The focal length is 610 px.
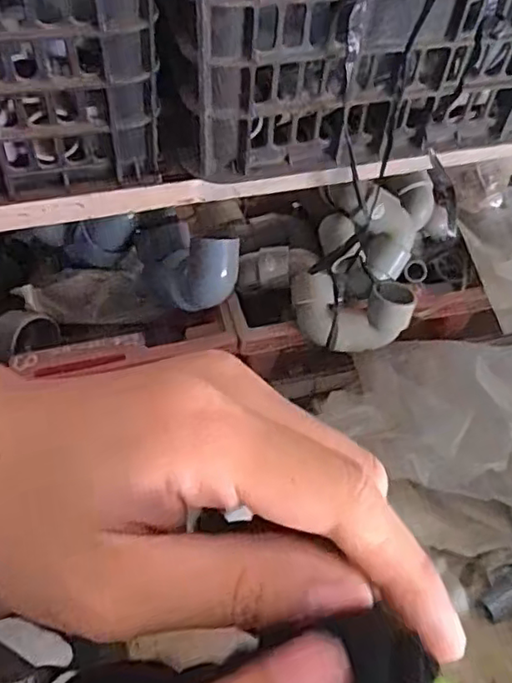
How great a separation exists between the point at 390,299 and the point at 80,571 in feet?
1.839

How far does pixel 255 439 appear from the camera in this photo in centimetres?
14.0

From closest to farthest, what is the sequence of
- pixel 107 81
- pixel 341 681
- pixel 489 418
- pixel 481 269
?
pixel 341 681
pixel 107 81
pixel 489 418
pixel 481 269

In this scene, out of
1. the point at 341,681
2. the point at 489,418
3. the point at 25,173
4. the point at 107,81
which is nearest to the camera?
the point at 341,681

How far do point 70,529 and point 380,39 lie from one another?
1.227ft

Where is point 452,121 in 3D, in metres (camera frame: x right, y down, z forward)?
(0.159, -0.179, 0.472)

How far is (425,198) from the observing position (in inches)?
27.54

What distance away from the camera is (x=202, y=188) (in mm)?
454

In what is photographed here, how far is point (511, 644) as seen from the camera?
0.655 m

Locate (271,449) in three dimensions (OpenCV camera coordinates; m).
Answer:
(0.004, 0.023, 0.140)

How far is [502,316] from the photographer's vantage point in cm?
72.1

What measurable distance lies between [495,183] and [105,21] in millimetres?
545

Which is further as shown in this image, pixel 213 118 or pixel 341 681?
pixel 213 118

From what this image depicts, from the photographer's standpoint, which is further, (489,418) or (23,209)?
(489,418)

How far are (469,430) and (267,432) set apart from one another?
56.1cm

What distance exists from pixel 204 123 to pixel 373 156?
145mm

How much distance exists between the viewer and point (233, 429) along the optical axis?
0.139 m

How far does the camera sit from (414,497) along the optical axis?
2.147 ft

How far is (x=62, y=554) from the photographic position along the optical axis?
143 mm

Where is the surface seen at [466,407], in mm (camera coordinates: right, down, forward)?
(227, 67, 669)

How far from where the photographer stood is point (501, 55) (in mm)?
427

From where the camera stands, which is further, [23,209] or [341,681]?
[23,209]
